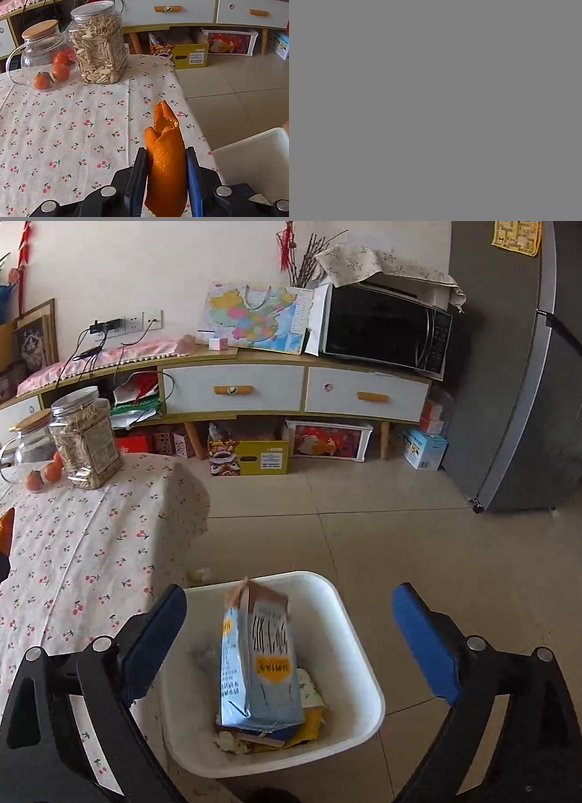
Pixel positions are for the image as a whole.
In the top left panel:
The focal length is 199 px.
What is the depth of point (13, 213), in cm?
18.2
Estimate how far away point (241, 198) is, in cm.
6.9
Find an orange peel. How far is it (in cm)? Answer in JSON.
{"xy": [165, 166], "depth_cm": 10.0}
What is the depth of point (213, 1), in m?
0.818
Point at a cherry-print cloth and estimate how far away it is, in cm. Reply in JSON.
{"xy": [9, 133], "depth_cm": 28.2}
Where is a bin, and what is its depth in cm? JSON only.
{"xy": [253, 160], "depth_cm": 40.0}
